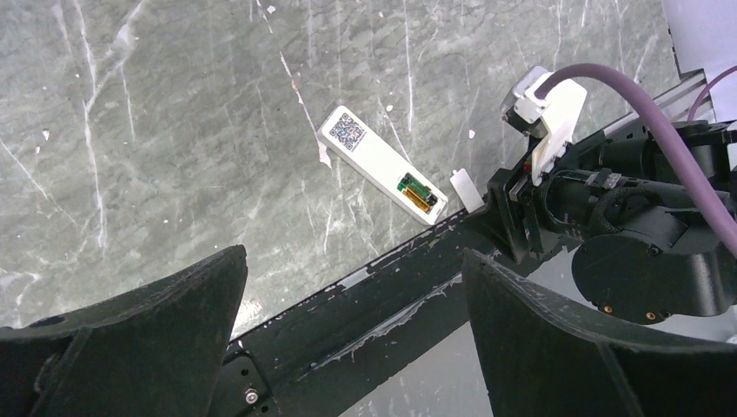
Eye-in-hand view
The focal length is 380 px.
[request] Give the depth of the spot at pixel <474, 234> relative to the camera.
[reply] 43.2cm
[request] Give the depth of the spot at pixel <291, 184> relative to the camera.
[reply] 34.8cm
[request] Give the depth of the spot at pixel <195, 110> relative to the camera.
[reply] 31.3cm
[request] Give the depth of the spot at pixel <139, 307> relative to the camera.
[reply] 8.5cm
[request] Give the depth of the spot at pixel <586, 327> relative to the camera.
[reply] 7.2cm
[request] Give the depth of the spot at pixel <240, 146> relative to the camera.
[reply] 32.9cm
